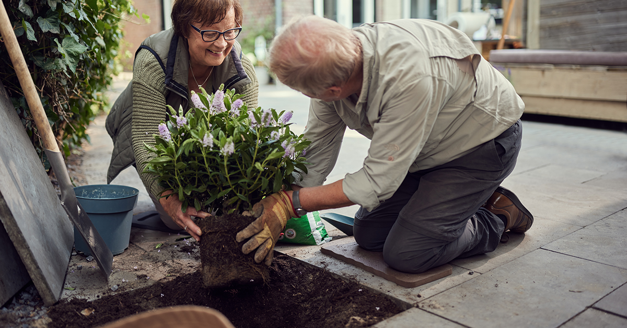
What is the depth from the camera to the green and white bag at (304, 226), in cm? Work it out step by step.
Edges: (277, 241), (324, 226)
True size parallel to the image plane ~ 23.5 cm
Size in the image = sqrt((324 - 277)**2 + (241 - 226)**2) = 49 px
Focal length ~ 480 px
Distance from the camera = focal length * true size / size in the image = 480 * 23.5 / 49 = 230.2 cm
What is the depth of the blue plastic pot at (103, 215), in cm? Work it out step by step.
Edges: (113, 184), (113, 255)
True size parallel to the image plane ~ 31.1 cm
Size in the image = 255 - 184 = 71 px
Distance from the camera = focal length * true size / size in the image = 480 * 31.1 / 71 = 210.3 cm
